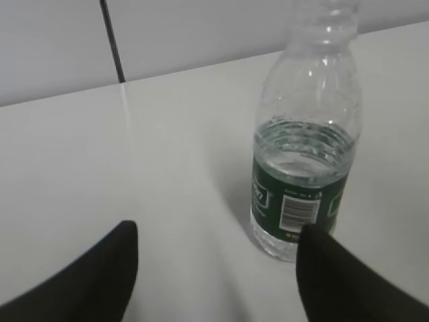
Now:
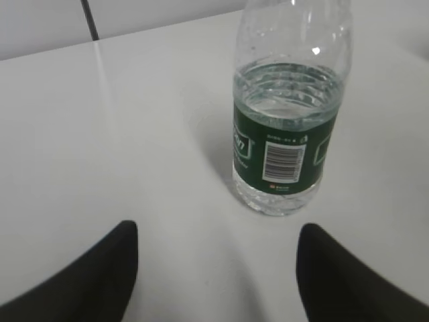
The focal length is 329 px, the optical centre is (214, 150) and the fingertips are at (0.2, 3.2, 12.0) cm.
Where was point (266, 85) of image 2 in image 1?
[282, 140]
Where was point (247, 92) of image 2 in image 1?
[265, 147]
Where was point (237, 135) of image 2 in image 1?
[256, 185]
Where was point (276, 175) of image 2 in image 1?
[292, 225]
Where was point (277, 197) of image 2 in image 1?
[293, 245]
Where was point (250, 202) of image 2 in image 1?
[266, 247]
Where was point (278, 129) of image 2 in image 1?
[295, 185]
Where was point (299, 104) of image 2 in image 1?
[314, 159]
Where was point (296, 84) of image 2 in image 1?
[310, 140]
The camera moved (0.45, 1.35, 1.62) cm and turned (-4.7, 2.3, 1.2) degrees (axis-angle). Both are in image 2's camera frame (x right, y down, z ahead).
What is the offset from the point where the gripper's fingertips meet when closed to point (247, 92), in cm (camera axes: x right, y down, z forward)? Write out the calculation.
In image 1: (265, 147)
Lens distortion: small
Corrected for the turn = (265, 147) rotated by (4.7, -2.3, -1.2) degrees = (251, 119)
Disparity in y = 119 - 92 = 27 px
Pixels from centre = 119 - 150 = -31 px
Depth = (focal length · move down - pixels from centre · move ahead) / disparity = (329 · 1.35 - (-31) · 1.62) / 27 = (444.15 - (-50.22)) / 27 = 494.37 / 27 = 18.3 cm
Right of the camera = (x - centre x) · depth / focal length = (247 - 214) · 18.3 / 329 = 1.8 cm
Down from the camera = (y - centre y) · depth / focal length = (92 - 150) · 18.3 / 329 = -3.2 cm
Offset = (right, down, depth) - fingertips = (1.8, -3.2, 18.3) - (0.2, 3.2, 12.0) = (1.6, -6.4, 6.3) cm
Between the fingers? no
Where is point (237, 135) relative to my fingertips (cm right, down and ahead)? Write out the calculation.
In image 1: (256, 185)
Lens distortion: small
Corrected for the turn = (256, 185) rotated by (4.7, -2.3, -1.2) degrees = (243, 157)
Disparity in y = 157 - 135 = 22 px
Pixels from centre = 157 - 150 = 7 px
Depth = (focal length · move down - pixels from centre · move ahead) / disparity = (329 · 1.35 - 7 · 1.62) / 22 = (444.15 - 11.34) / 22 = 432.81 / 22 = 19.7 cm
Right of the camera = (x - centre x) · depth / focal length = (237 - 214) · 19.7 / 329 = 1.4 cm
Down from the camera = (y - centre y) · depth / focal length = (135 - 150) · 19.7 / 329 = -0.9 cm
Offset = (right, down, depth) - fingertips = (1.4, -0.9, 19.7) - (0.2, 3.2, 12.0) = (1.2, -4.1, 7.7) cm
Between the fingers? no
